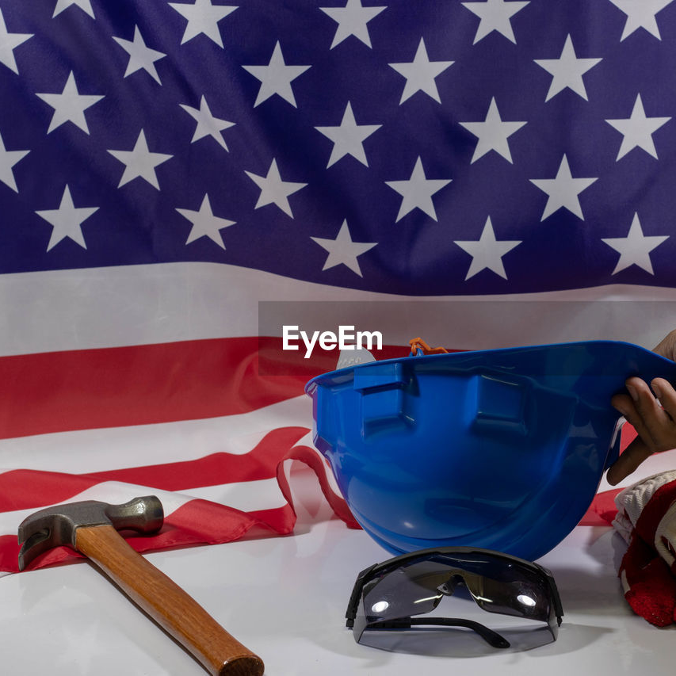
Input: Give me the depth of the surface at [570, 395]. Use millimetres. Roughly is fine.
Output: Roughly 838 millimeters from the viewpoint.
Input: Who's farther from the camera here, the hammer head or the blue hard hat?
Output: Farther: the hammer head
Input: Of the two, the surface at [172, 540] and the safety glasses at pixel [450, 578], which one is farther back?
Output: the surface at [172, 540]
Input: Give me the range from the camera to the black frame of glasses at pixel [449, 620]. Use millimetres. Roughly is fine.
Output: It's about 856 millimeters away.
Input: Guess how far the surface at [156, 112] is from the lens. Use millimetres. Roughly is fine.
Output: Estimated at 1327 millimeters.
